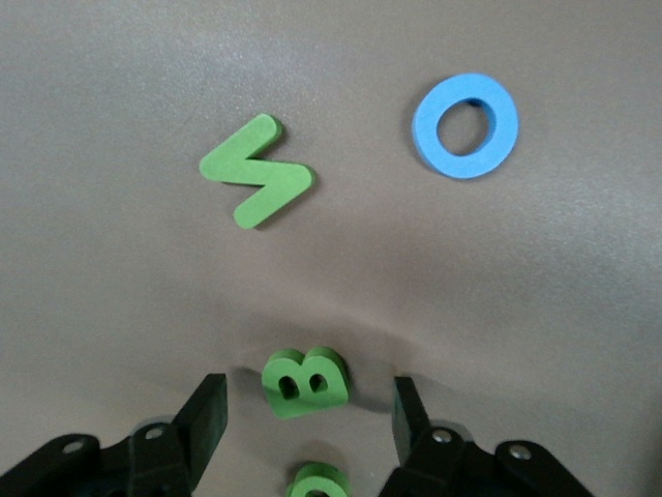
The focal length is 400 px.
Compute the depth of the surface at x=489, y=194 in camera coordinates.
I'd estimate 140 mm.

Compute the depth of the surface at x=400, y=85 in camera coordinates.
I'd estimate 135 mm.

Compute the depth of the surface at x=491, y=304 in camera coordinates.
I'd estimate 147 mm.

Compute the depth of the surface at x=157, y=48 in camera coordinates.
I'd estimate 139 mm.

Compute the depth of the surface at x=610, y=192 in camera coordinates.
I'd estimate 136 mm.

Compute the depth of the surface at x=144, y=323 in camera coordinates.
I'd estimate 161 mm.

